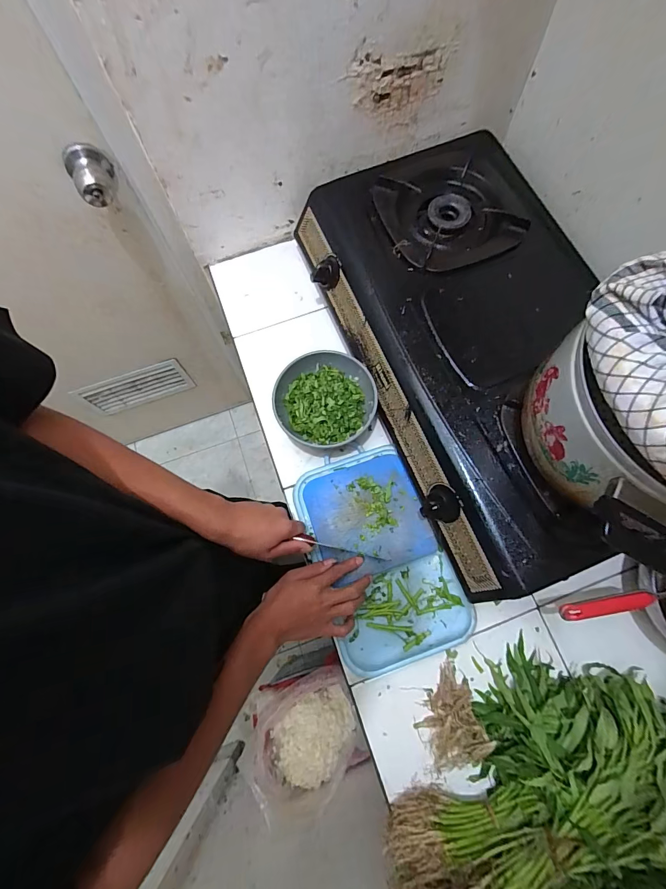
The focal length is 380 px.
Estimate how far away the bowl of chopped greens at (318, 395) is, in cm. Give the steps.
Opposite edges: (272, 401), (378, 401)
Actual size ~ 17.3 cm
Size in the image = 378 - 272 = 106 px
Depth = focal length * actual size / size in the image = 380 * 17.3 / 106 = 62.0 cm
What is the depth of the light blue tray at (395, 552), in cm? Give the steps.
Opposite edges: (338, 461), (418, 660)
Actual size ~ 32.5 cm
Size in the image = sqrt((418 - 338)**2 + (660 - 461)**2) = 214 px
Depth = focal length * actual size / size in the image = 380 * 32.5 / 214 = 57.7 cm
